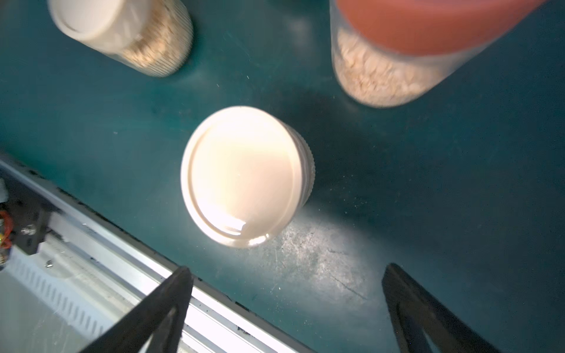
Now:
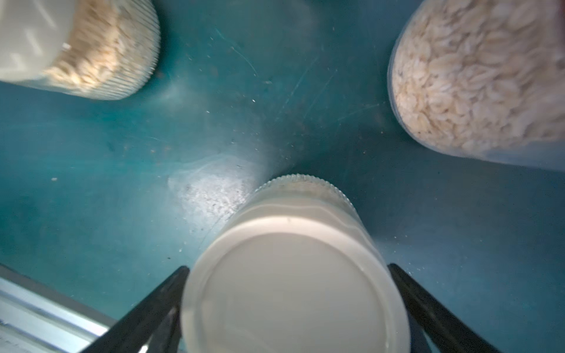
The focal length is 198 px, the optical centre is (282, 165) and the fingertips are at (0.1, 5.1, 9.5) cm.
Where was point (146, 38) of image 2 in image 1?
[184, 36]
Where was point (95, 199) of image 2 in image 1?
[139, 147]
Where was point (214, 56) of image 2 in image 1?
[225, 49]
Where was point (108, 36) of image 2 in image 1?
[162, 32]
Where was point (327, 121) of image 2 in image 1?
[296, 90]
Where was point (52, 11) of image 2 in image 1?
[137, 12]
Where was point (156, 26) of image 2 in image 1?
[191, 29]
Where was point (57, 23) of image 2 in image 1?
[139, 20]
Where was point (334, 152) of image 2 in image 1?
[300, 112]
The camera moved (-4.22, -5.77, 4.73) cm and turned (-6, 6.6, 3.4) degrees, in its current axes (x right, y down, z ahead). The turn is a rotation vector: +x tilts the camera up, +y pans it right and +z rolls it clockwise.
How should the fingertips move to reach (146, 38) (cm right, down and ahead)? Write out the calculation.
In image 1: (184, 36)
Lens distortion: small, but non-square pixels can throw off triangulation
Depth: about 12.1 cm
Right of the camera: about -8.4 cm
Down from the camera: about -7.3 cm
Offset = (right, down, depth) - fingertips = (-8.4, -7.3, 12.1) - (0.1, 5.1, 9.5) = (-8.5, -12.4, 2.6) cm
Is that point where the fingertips would close? no
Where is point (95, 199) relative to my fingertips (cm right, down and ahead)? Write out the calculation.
In image 1: (139, 147)
Lens distortion: small
Without the rotation = (139, 147) rotated by (6, -6.6, -3.4) degrees = (97, 133)
Parallax in y = 133 - 199 = -66 px
Pixels from centre = 133 - 165 = -32 px
Depth = (focal length * move down - pixels from centre * move ahead) / parallax = (198 * (-5.77) - (-32) * 4.73) / (-66) = (-1142.46 - (-151.36)) / (-66) = -991.1 / (-66) = 15.0 cm
Right of the camera: about -14.2 cm
Down from the camera: about 2.4 cm
Offset = (right, down, depth) - fingertips = (-14.2, 2.4, 15.0) - (0.1, 5.1, 9.5) = (-14.3, -2.7, 5.5) cm
Is that point where the fingertips would close? no
